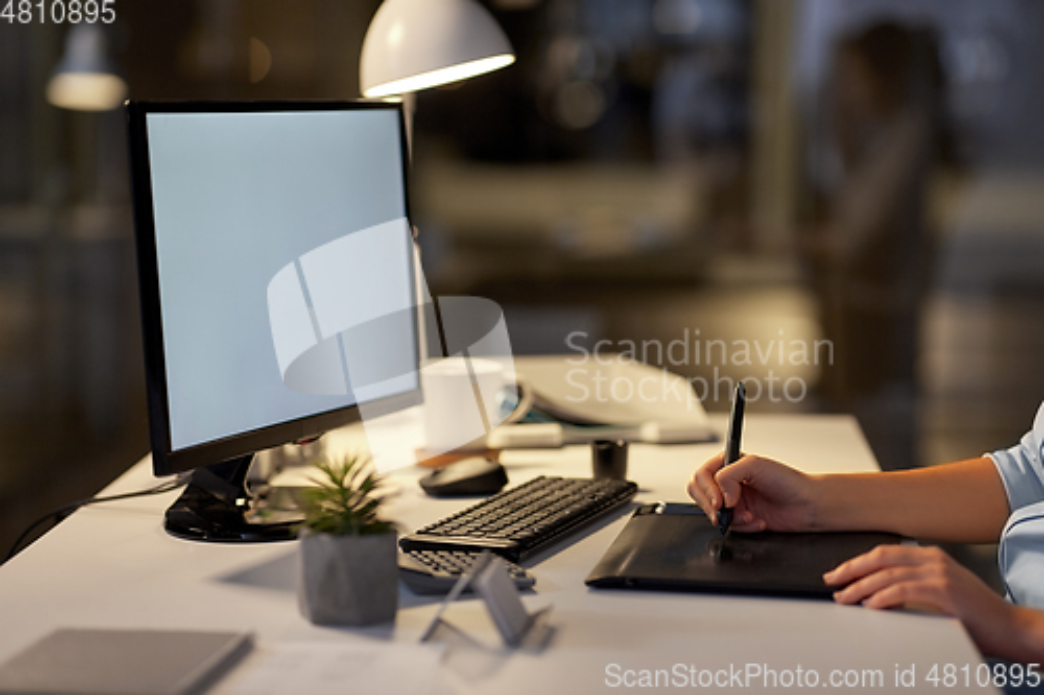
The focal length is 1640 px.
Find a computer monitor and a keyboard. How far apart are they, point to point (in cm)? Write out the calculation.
Computer monitor: pixel (268, 286), depth ≈ 158.9 cm
Keyboard: pixel (523, 516), depth ≈ 158.2 cm
Difference in the image plane ≈ 33.2 cm
Depth difference = 158.9 - 158.2 = 0.7 cm
Straight-line distance = sqrt(difference in the image plane^2 + depth difference^2) = sqrt(33.2^2 + 0.7^2) = 33.2 cm
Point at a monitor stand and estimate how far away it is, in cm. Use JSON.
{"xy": [232, 508], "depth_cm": 162.2}
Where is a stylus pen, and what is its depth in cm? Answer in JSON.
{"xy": [733, 447], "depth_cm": 155.8}
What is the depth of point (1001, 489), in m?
1.652
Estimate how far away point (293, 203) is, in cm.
162.7
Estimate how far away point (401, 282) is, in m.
1.821
